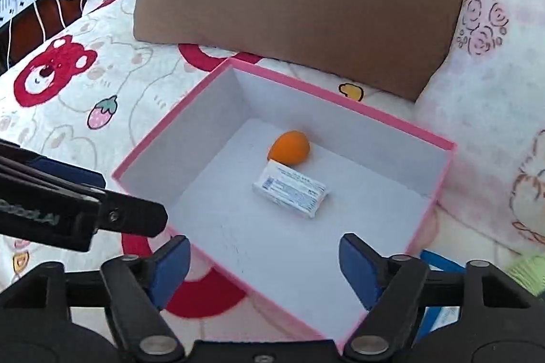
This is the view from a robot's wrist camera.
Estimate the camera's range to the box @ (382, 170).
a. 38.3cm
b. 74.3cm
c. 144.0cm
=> a.
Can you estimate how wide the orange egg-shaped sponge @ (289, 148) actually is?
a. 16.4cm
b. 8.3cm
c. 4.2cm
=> c.
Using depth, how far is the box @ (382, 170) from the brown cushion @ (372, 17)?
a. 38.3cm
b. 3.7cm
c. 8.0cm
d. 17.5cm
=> d.
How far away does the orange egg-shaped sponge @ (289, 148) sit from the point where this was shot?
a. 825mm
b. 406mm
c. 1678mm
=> b.
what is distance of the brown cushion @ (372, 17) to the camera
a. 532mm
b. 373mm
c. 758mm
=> b.
